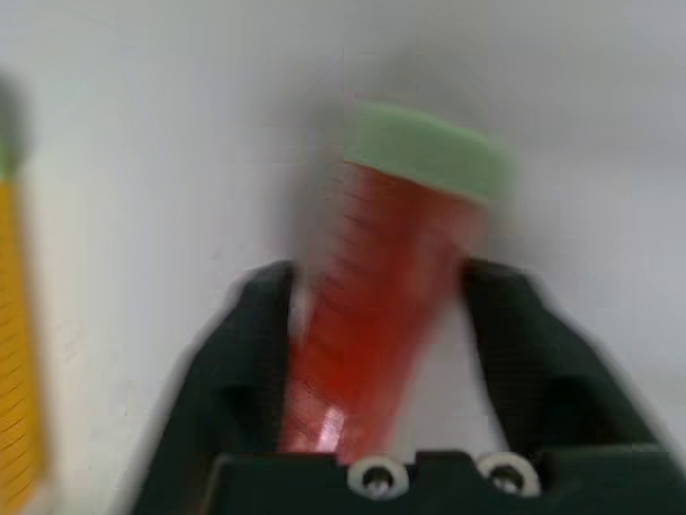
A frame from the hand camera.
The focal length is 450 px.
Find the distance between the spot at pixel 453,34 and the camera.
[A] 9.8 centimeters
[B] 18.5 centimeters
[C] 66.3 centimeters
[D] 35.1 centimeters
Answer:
A
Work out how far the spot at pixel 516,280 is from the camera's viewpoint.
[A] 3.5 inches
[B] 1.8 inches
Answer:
A
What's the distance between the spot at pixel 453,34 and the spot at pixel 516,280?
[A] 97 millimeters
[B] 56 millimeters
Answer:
B
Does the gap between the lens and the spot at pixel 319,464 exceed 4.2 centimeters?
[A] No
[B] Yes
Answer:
B
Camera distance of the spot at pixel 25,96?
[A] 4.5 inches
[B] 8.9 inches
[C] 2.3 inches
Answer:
A
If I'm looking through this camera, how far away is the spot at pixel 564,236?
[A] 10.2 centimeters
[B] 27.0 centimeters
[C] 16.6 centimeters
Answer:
A
